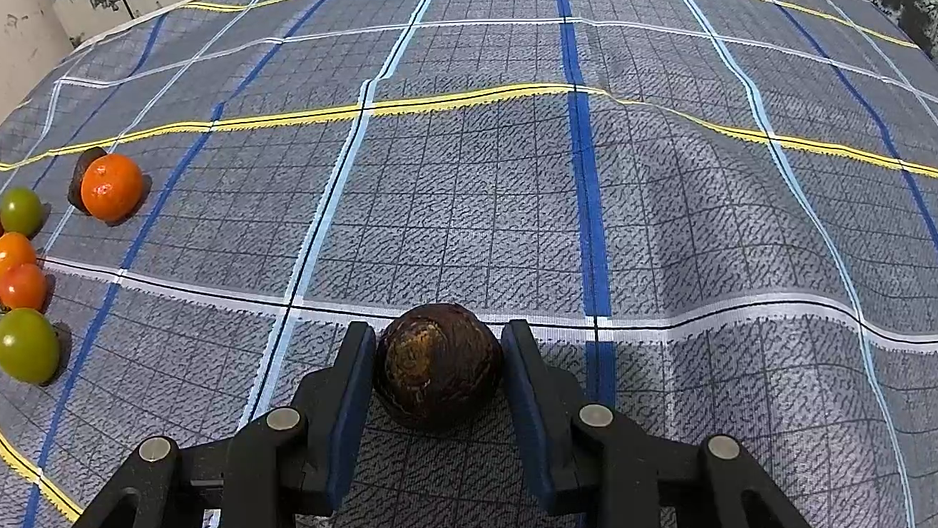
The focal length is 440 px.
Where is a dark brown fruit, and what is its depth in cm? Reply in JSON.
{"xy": [439, 367], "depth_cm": 10.1}
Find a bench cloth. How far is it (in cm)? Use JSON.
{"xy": [655, 202], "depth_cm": 14.3}
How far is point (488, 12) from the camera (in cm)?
27.6
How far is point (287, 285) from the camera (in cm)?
15.4
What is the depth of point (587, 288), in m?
0.133
